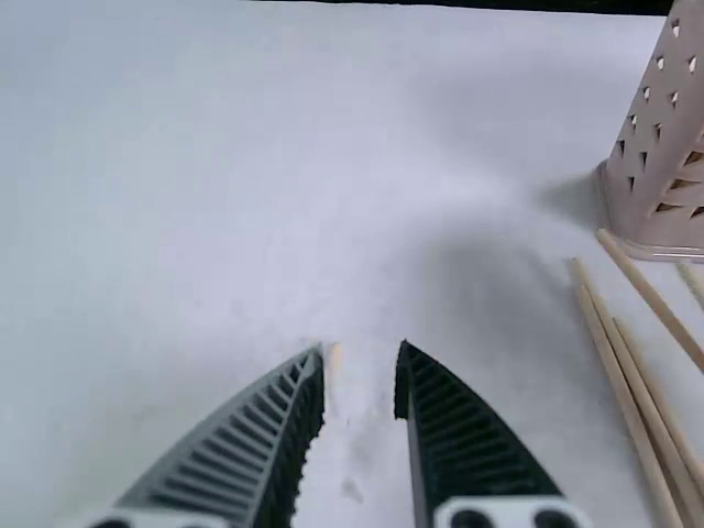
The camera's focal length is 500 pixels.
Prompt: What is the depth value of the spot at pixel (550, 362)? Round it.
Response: 8 in

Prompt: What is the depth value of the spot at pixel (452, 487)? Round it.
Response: 3 in

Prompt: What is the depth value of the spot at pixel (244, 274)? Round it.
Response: 9 in

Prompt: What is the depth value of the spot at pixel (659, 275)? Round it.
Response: 9 in

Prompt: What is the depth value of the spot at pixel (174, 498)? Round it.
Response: 3 in

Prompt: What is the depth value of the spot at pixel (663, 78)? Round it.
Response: 8 in

